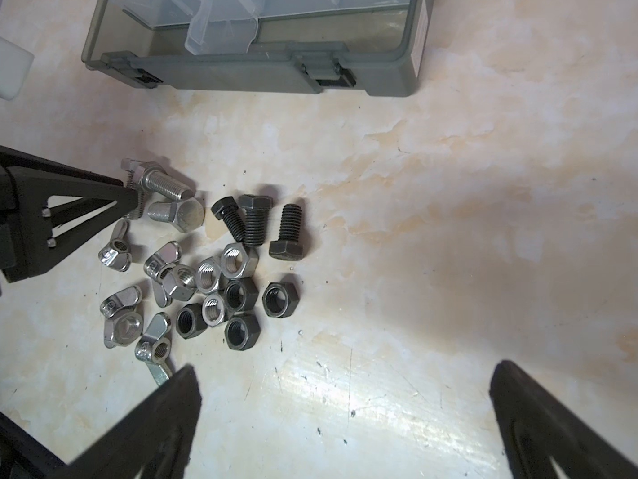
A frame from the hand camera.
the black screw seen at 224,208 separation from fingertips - 16 cm
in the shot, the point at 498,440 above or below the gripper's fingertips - below
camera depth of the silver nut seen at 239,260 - 23 cm
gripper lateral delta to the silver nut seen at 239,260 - 8 cm to the left
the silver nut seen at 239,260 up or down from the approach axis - down
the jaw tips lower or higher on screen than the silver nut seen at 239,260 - lower
